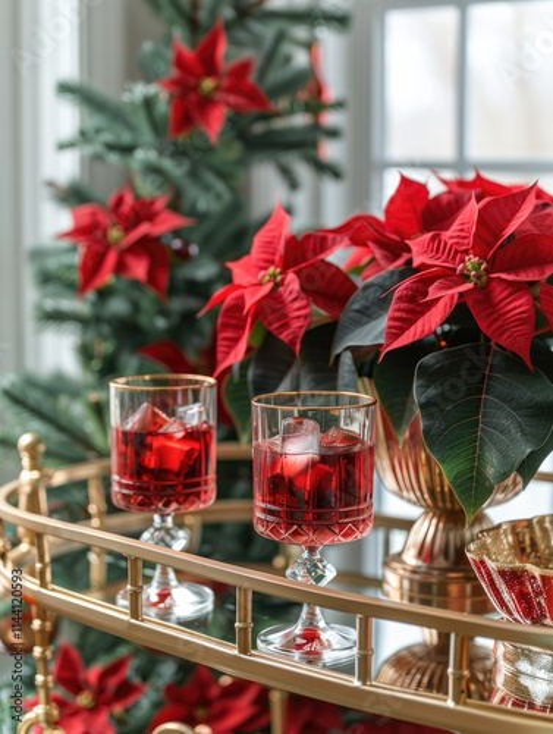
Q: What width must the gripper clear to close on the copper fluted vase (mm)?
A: 102 millimetres
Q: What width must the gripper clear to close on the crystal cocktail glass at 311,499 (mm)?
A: 67 millimetres
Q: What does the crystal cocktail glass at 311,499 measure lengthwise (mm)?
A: 159 millimetres
